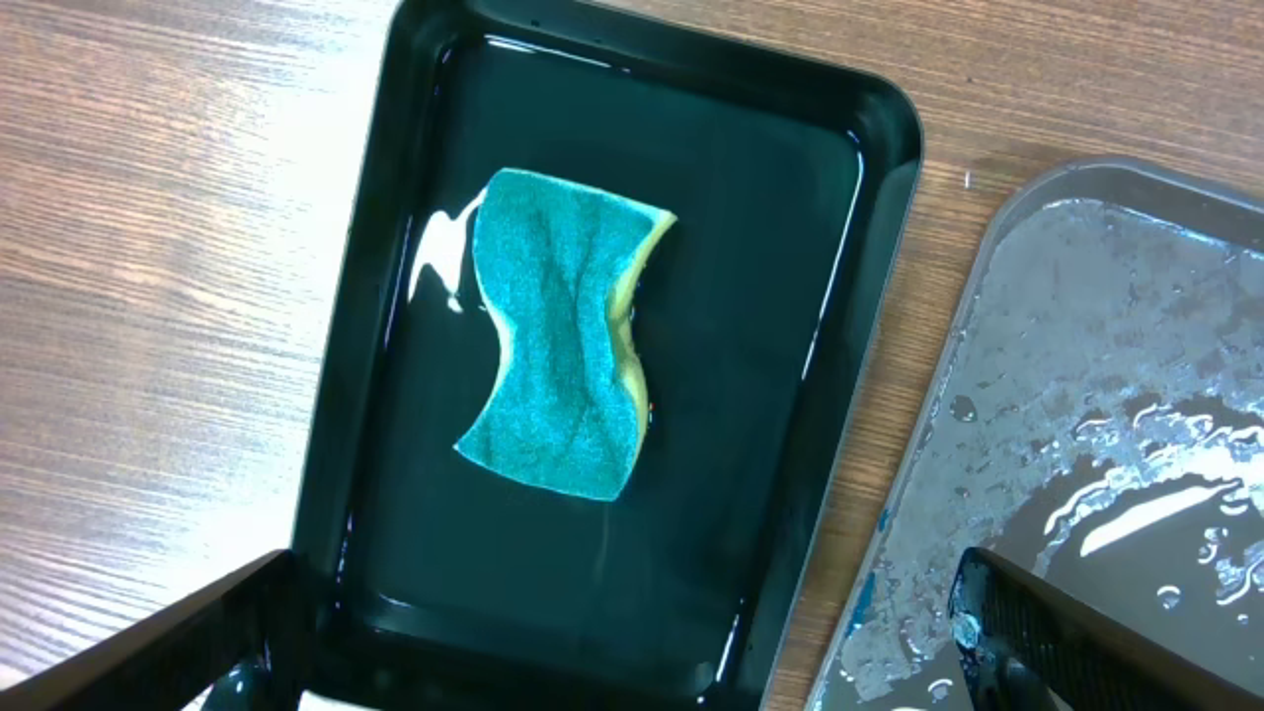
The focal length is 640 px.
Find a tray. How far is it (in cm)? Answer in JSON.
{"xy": [516, 595], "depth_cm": 27.7}
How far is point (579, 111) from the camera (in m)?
0.253
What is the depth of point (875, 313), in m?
0.223
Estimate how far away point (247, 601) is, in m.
0.080
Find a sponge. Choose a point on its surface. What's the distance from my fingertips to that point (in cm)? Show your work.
Where the fingertips would meet: at (627, 584), depth ≈ 9.5 cm
Sponge: at (567, 236), depth ≈ 22.9 cm
Ahead = object depth − fingertip depth = 22.9 − 9.5 = 13.4 cm
Right of the fingertips ≈ -2.3 cm
Down from the fingertips ≈ -7.7 cm
Total distance = √(ahead² + right² + down²) = √(13.4² + (-2.3)² + (-7.7)²) = 15.6 cm
